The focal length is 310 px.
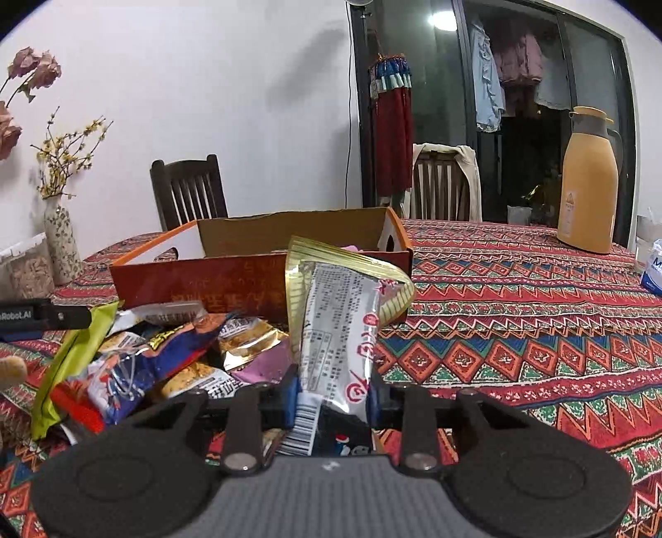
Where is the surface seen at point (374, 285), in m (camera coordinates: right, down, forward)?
(0.020, -0.006, 0.142)

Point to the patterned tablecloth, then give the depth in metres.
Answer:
(538,331), 0.250 metres

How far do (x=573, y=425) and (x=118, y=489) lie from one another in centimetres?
23.4

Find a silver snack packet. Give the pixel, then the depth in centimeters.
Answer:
(339,331), 13.0 centimeters

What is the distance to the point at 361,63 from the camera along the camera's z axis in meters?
1.534

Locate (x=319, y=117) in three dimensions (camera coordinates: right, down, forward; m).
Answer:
(-0.081, -1.173, 1.744)

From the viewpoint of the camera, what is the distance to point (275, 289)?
279 millimetres

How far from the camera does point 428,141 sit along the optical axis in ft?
6.106

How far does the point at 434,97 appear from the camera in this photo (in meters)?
1.699

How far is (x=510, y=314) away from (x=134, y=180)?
1042mm

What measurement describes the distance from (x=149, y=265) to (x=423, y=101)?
212.4cm

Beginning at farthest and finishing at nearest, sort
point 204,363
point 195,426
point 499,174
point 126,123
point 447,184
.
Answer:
point 499,174, point 447,184, point 126,123, point 204,363, point 195,426

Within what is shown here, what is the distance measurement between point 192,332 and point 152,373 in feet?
0.146

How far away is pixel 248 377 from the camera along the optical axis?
0.666ft

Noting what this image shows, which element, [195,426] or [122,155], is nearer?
[195,426]

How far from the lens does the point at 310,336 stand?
13.0 centimetres

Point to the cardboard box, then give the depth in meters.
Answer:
[199,282], 0.282 meters

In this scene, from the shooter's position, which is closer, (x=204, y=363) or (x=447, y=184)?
(x=204, y=363)

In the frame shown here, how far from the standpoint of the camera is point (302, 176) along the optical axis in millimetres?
1917

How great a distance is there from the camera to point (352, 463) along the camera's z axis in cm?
5.7

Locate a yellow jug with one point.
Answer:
(588,182)
